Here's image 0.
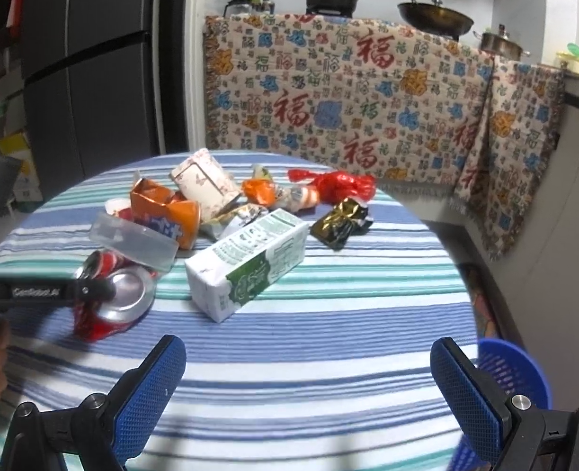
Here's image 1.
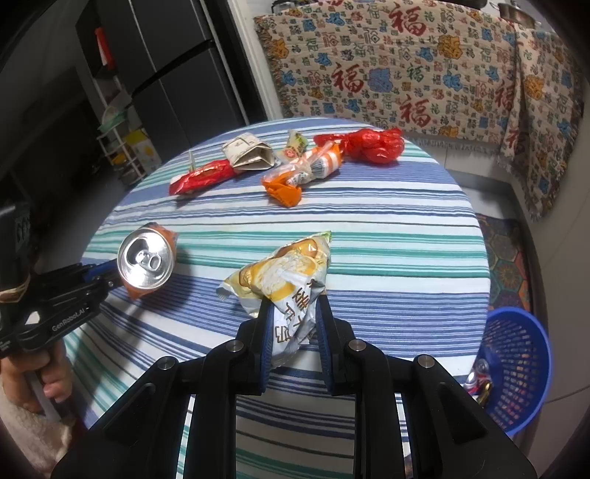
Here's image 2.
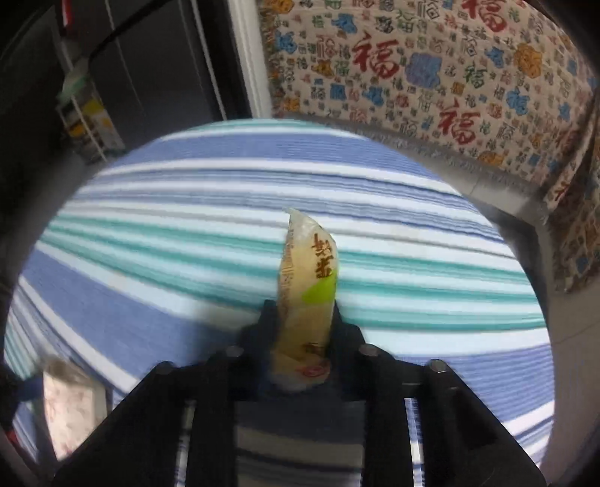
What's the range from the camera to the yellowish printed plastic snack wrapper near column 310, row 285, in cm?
About 10.9 cm.

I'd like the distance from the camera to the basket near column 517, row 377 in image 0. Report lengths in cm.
About 41.3 cm.

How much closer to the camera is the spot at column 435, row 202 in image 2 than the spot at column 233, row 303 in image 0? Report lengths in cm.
7.6 cm.

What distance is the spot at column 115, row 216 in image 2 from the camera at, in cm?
About 17.9 cm.

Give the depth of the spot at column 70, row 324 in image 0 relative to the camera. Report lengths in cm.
About 20.8 cm.

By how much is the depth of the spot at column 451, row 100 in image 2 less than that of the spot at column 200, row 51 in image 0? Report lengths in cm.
41.0 cm.

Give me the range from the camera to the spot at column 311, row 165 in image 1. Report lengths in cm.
About 26.3 cm.

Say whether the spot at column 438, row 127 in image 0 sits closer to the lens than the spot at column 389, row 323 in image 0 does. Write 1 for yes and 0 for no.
0

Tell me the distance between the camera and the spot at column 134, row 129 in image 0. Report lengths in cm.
About 93.3 cm.

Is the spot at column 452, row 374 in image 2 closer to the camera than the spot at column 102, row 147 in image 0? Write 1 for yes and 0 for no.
1

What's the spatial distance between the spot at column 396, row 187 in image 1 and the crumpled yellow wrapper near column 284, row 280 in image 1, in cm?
About 20.4 cm.

